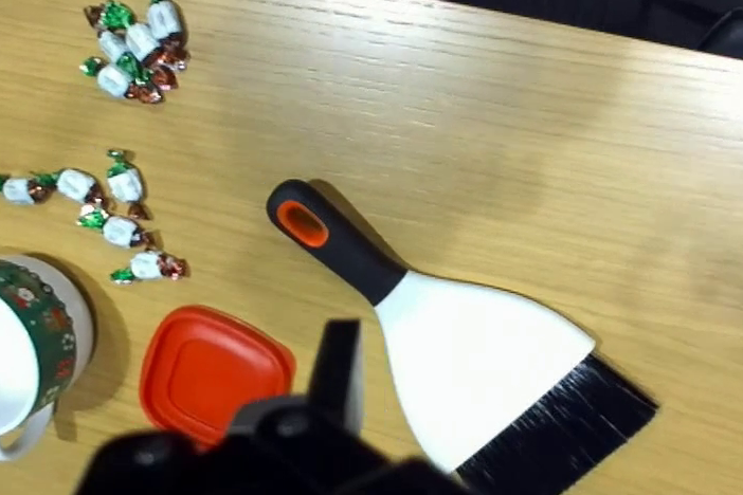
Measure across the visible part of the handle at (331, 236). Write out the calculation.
Real size ≈ 10.4 cm
Endpoints: (274, 189), (392, 288)
Apparent size = sqrt((392 - 274)^2 + (288 - 189)^2) = 154 px
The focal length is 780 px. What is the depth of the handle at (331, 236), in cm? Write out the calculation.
Distance from the camera = focal length * real size / apparent size = 780 * 10.4 / 154 = 52.7 cm
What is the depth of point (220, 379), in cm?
59.5
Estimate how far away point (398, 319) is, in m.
0.55
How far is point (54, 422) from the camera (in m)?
0.65
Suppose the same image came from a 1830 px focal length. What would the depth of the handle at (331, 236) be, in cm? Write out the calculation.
Distance from the camera = focal length * real size / apparent size = 1830 * 10.4 / 154 = 123.6 cm
